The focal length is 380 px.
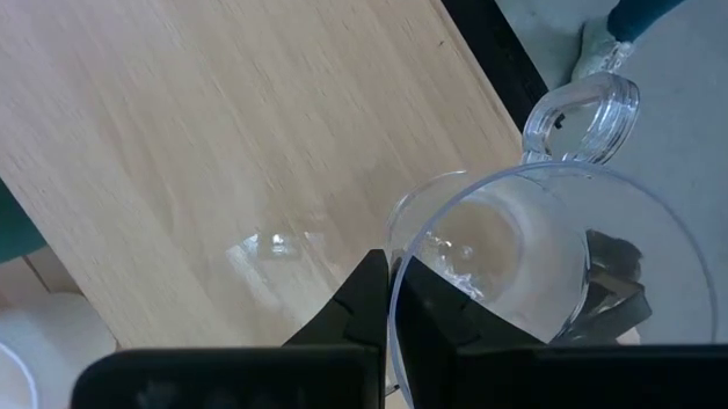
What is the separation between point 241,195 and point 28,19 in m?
0.11

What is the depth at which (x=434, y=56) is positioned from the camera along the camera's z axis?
158mm

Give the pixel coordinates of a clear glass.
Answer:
(515, 249)

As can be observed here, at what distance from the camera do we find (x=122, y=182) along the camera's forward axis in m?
0.16

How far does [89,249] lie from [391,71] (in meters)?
0.15

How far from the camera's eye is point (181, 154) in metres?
0.16

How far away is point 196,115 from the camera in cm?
16.1

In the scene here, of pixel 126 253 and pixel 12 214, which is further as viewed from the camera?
pixel 12 214

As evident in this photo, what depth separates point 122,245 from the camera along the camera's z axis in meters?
0.17

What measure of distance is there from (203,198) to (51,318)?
0.21m

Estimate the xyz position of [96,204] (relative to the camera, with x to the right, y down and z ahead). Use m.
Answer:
(-0.117, 0.000, 0.165)

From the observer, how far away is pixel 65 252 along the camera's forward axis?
0.546 ft

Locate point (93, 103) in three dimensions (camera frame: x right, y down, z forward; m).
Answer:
(-0.116, -0.043, 0.160)

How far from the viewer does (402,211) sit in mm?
165

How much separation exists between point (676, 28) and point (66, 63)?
1217mm

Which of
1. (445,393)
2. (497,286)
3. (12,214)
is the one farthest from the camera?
(12,214)

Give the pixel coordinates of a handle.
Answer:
[579, 117]

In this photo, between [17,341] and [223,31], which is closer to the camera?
[223,31]

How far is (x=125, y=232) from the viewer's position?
0.17 metres
